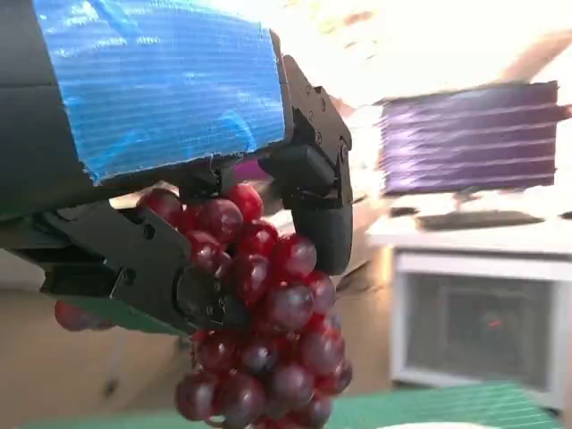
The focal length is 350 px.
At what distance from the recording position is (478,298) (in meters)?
1.504

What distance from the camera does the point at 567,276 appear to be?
1.081m

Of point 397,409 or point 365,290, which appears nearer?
point 397,409

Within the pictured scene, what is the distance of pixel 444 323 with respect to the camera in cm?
157.9

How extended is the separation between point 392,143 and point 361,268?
2273 millimetres

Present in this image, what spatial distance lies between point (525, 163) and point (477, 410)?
3.877ft

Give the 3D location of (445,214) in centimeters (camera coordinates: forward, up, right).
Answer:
(141.5, 0.7, 65.1)

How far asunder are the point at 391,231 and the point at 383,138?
400mm

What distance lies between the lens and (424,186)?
4.619ft

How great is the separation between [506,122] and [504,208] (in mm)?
352

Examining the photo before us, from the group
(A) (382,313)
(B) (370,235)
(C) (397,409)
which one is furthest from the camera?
(A) (382,313)

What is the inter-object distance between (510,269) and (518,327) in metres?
0.489

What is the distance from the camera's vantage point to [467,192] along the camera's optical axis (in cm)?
137.8

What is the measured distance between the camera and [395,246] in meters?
1.259

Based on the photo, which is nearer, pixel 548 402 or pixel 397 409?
pixel 397 409

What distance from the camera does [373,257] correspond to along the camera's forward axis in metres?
3.822

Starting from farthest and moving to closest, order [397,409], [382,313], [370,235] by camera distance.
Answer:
[382,313], [370,235], [397,409]

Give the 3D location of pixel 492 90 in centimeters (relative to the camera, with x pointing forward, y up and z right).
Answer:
(130.4, 47.4, 77.8)

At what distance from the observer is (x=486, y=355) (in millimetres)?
1519

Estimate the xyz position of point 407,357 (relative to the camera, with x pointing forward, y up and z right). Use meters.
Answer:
(1.661, -0.673, 0.583)

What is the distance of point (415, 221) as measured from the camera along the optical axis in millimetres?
1378

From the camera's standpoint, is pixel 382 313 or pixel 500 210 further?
pixel 382 313

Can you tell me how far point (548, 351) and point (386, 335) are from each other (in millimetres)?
913
